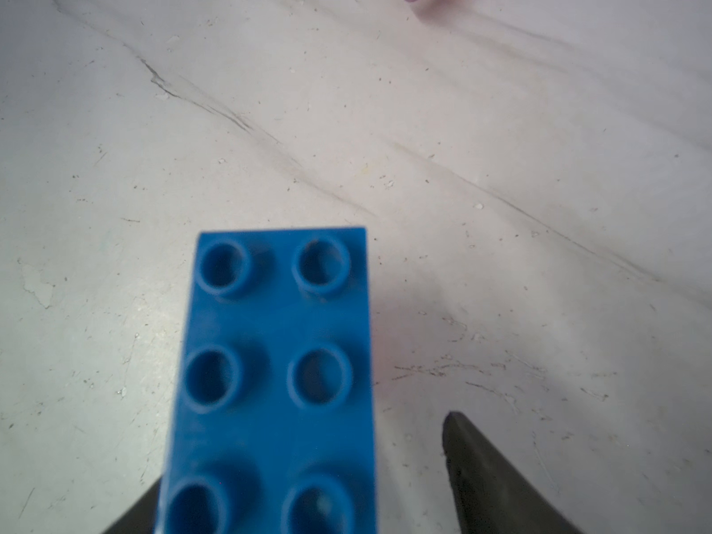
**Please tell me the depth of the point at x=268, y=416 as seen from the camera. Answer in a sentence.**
That's 4.8 centimetres.

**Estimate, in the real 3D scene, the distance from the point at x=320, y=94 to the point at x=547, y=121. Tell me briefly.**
Looks like 15.2 centimetres.

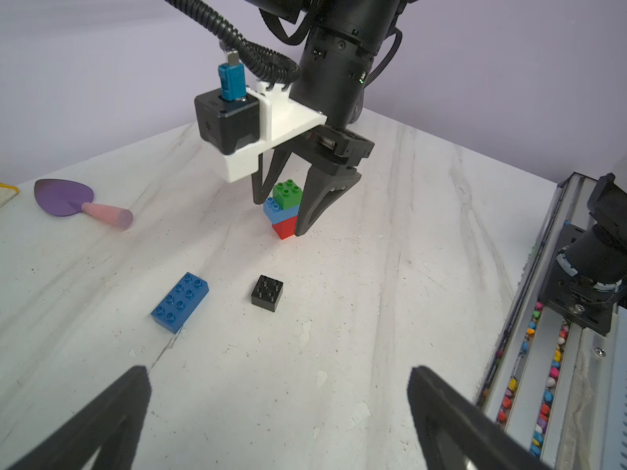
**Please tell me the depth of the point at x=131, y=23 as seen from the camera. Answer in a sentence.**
That's 46.6 centimetres.

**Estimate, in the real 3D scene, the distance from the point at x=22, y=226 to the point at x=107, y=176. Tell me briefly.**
Looks like 14.7 centimetres.

